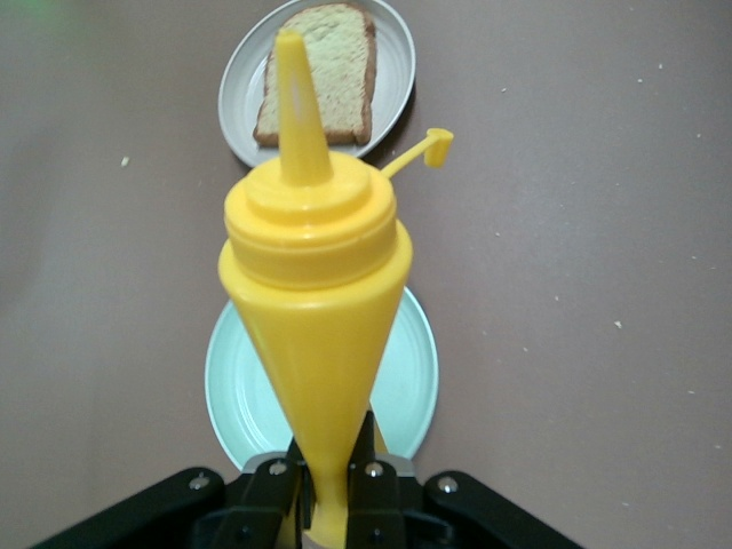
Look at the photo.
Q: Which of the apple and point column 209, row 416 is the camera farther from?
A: not in frame
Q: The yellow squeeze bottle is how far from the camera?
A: 81 mm
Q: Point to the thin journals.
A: not found
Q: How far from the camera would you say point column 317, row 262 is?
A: 79 mm
